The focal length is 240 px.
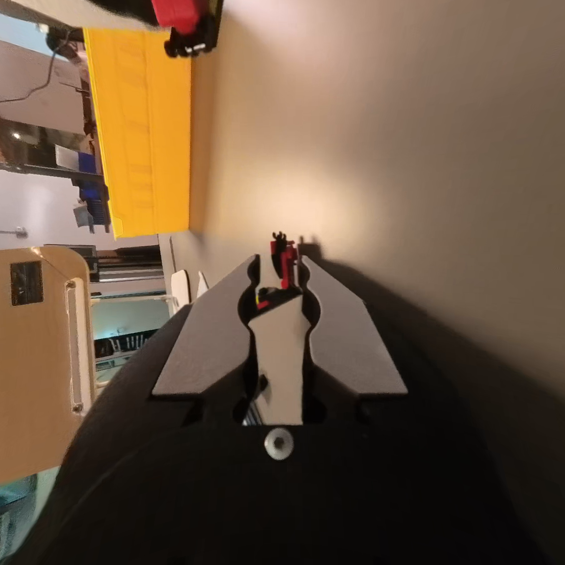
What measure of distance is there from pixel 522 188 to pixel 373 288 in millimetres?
59

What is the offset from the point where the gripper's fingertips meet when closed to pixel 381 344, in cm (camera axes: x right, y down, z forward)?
(3.2, 3.6, -7.4)

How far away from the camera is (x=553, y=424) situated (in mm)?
67

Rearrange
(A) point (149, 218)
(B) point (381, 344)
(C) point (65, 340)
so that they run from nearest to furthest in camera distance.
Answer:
1. (B) point (381, 344)
2. (A) point (149, 218)
3. (C) point (65, 340)

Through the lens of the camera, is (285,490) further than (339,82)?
No

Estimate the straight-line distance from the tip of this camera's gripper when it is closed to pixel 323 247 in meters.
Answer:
0.028

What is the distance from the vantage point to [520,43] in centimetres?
6.7

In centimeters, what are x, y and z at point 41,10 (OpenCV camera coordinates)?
(-10.0, -11.3, 9.9)

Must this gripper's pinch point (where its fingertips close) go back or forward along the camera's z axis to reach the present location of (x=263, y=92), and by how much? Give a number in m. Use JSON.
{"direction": "forward", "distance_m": 0.025}

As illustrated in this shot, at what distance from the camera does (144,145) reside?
0.990 feet

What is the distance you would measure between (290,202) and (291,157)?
0.028 meters

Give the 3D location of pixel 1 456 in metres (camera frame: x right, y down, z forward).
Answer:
(-0.395, 0.245, 0.333)

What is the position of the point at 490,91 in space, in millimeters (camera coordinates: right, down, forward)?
(64, -58, 73)

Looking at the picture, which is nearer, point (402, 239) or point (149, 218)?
point (402, 239)

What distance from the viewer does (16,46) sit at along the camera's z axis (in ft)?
13.070

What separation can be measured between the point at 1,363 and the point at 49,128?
6.453 meters

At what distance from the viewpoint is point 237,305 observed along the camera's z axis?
94 mm

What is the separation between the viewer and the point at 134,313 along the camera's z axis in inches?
161.55

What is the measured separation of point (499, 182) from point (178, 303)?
1.694ft

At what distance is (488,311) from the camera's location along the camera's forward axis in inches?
3.05

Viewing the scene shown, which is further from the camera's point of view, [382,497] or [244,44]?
[244,44]

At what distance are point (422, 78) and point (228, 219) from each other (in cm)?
19.7

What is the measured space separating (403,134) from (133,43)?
32.8 centimetres

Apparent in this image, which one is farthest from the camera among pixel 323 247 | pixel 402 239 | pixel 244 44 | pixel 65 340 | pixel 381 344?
pixel 65 340

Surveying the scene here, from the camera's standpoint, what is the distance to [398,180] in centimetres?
9.9

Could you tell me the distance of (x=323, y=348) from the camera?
7.7 centimetres

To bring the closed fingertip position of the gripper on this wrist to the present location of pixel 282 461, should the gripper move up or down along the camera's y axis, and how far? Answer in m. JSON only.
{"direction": "down", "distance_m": 0.052}
